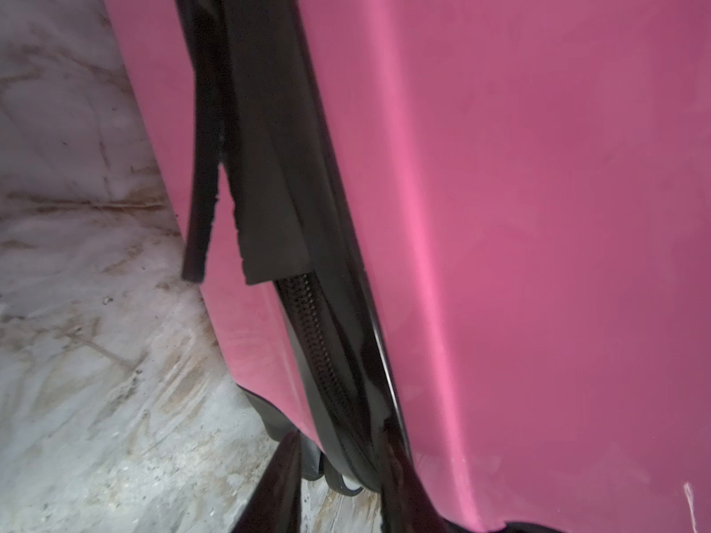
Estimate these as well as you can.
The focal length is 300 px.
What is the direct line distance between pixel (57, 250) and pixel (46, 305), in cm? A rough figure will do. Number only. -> 2
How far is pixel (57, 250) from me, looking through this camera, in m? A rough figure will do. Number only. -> 0.13
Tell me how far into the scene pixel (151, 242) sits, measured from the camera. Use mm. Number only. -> 156
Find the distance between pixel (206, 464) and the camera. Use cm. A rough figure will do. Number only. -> 17
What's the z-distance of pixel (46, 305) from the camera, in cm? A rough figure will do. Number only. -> 12
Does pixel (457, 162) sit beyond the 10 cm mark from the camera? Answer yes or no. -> no
